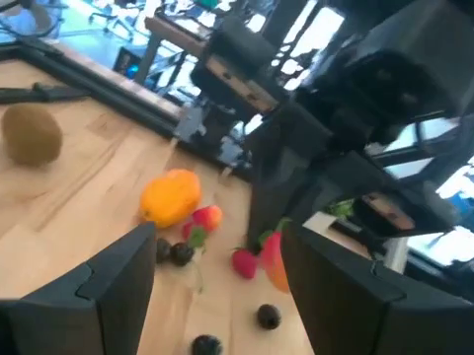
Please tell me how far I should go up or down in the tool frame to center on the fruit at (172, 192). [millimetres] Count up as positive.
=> -81
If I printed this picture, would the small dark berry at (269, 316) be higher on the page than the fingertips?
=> no
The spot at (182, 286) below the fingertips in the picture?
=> yes
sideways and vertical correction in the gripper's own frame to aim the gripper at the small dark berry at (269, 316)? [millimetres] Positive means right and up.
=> [62, -180]
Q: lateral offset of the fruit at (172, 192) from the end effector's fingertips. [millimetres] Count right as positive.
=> -37
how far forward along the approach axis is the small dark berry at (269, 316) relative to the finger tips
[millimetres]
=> 156
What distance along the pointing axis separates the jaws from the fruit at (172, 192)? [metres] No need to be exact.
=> 0.24
